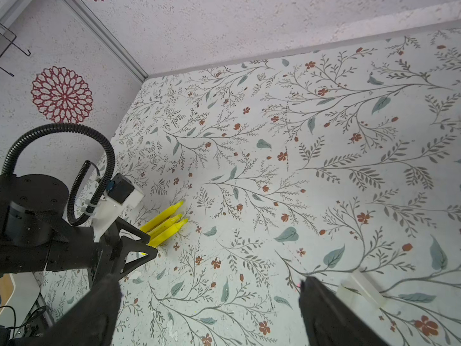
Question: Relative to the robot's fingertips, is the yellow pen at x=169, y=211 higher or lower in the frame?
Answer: higher

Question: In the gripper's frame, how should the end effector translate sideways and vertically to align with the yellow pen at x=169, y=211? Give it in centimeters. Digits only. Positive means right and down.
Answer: (-8.7, 18.1)

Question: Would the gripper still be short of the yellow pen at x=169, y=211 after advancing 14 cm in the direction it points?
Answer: yes

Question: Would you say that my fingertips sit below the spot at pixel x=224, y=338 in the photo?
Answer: no

